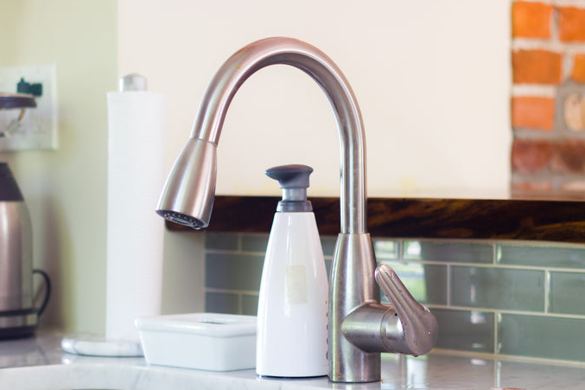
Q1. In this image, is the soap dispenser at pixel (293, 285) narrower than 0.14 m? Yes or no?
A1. Yes.

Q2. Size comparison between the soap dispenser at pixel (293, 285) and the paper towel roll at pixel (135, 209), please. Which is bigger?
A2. The paper towel roll is bigger.

